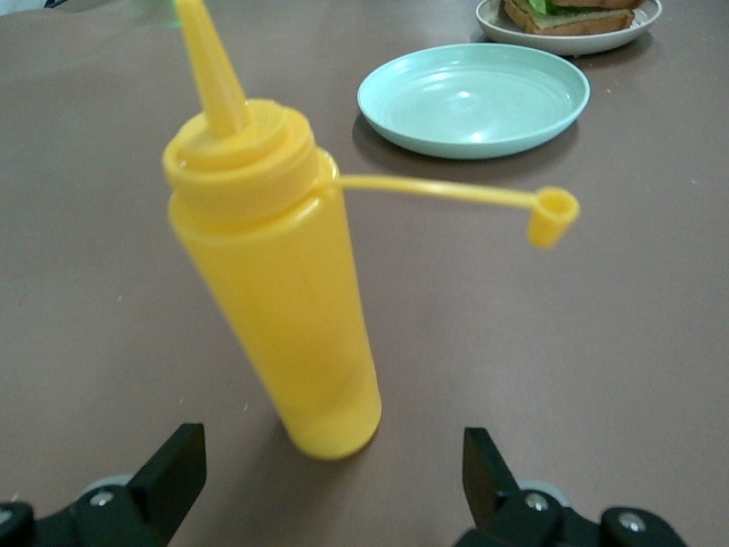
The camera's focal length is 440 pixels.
Query: What is the distance between the camera and the surface at 617,279?
Result: 25.5 cm
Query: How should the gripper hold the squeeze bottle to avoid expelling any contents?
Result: Grip its body gently, without squeezing.
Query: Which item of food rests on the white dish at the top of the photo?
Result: A sandwich.
Query: Tell me by how much the surface at 444,158 is farther from the camera than the bottle at 276,286.
Result: 24.6 cm
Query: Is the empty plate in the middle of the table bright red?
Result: No, it is light turquoise.
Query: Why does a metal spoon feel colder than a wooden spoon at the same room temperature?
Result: Metal conducts heat away from the hand more quickly than wood does.
